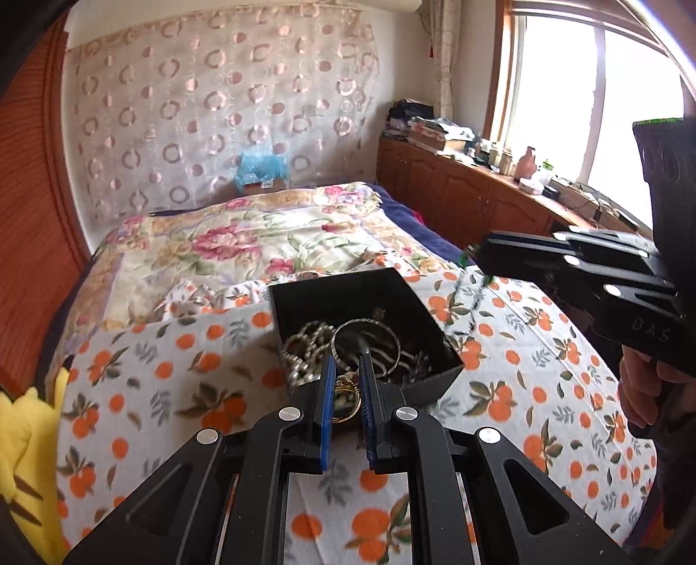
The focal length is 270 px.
Operator: Does the spot at [265, 73] or the spot at [506, 343] sit farther from the camera? Reply in plain English.
Robot: Between the spot at [265, 73] and the spot at [506, 343], the one lying at greater depth is the spot at [265, 73].
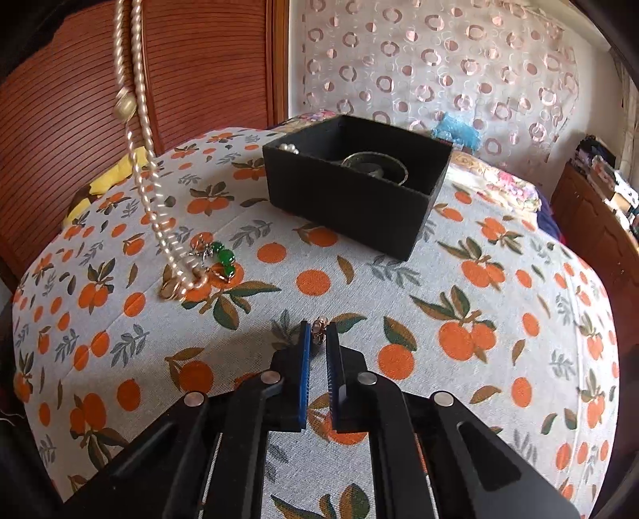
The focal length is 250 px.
Operator: Does the spot at [400, 319] or the spot at [343, 420] sit farther from the camera? Reply in plain English.
Robot: Between the spot at [400, 319] and the spot at [343, 420], the one lying at greater depth is the spot at [400, 319].
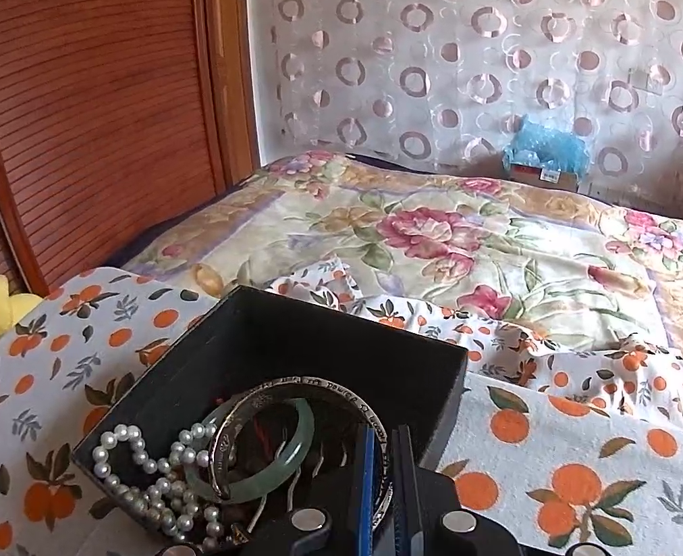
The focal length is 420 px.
Operator: Does the spot at [210, 457] or the spot at [406, 52] sit farther from the camera? Reply in plain English.
Robot: Between the spot at [210, 457] and the spot at [406, 52], the one lying at greater depth is the spot at [406, 52].
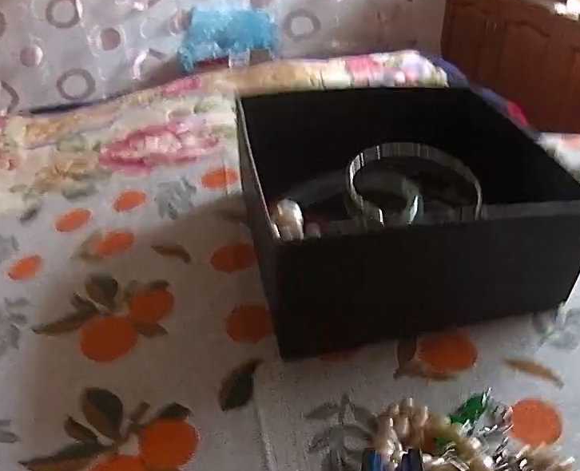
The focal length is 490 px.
Operator: Does the spot at [60, 370] or the spot at [499, 30] sit farther from the camera? Reply in plain English.
Robot: Between the spot at [60, 370] and the spot at [499, 30], the one lying at greater depth is the spot at [499, 30].
